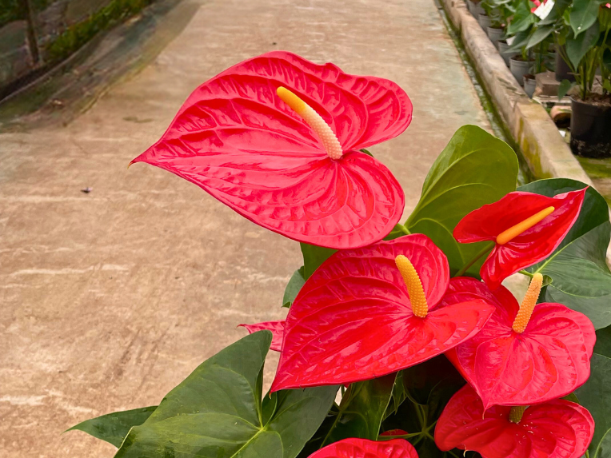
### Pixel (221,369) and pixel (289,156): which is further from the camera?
Pixel (221,369).

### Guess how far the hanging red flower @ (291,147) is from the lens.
62.7 centimetres.

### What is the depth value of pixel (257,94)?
63.4 centimetres.

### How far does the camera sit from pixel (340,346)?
61.1 centimetres.

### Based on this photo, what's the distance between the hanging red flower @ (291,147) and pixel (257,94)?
3.6 centimetres.

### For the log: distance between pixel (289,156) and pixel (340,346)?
10.6 centimetres.

